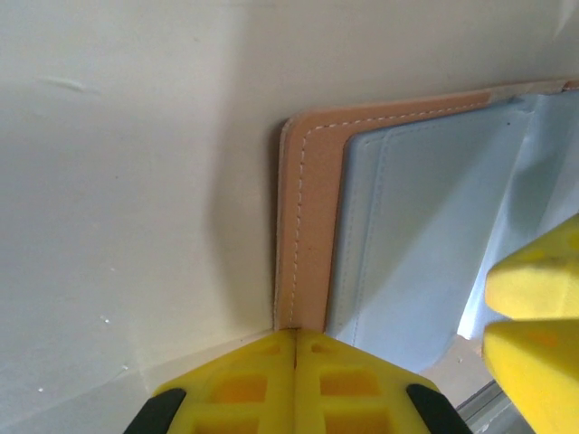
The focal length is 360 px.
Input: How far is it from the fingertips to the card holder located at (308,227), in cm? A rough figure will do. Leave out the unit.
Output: 4
